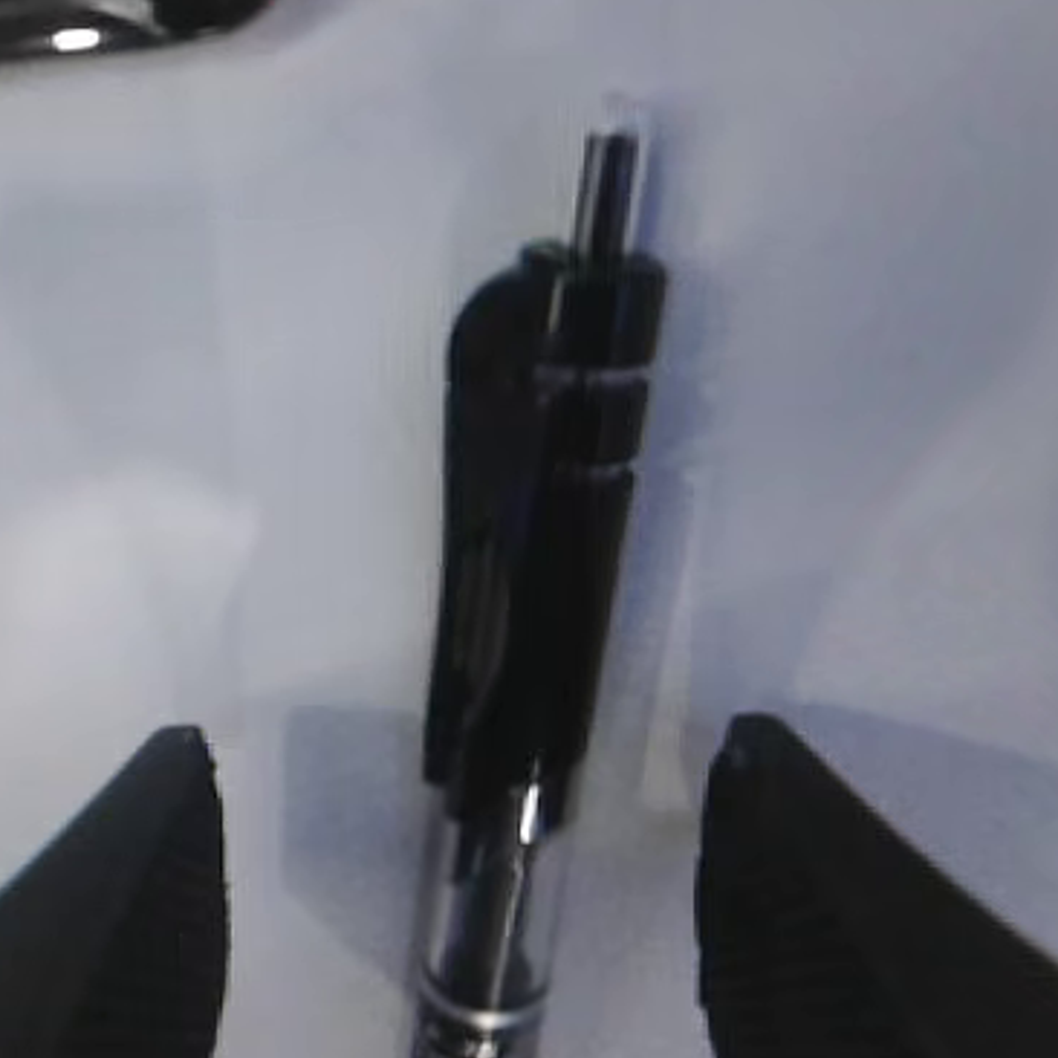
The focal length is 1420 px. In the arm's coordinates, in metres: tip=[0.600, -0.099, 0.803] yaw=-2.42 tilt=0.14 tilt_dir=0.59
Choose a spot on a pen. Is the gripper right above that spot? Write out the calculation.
Pen: at (559, 339)
Where the gripper would land: (450, 762)
Offset right in the image ≈ 0.008 m
Offset up in the image ≈ 0.038 m
Image right, in the arm's axes = (cos(yaw), sin(yaw)) = (cos(-2.42), sin(-2.42)) = (-0.751, -0.661)
Image up, in the arm's axes = (-sin(yaw), cos(yaw)) = (0.661, -0.751)
Move = offset right × image right + offset up × image up = 0.008 × (-0.751, -0.661) + 0.038 × (0.661, -0.751) = (0.019, -0.034) m
Target = tip + move = (0.600, -0.099) + (0.019, -0.034) = (0.619, -0.133) m
Distance to move = √(0.019² + (-0.034)²) = 0.039 m
Lined up (within 0.02 m)? 0.039 ≥ 0.02, so no
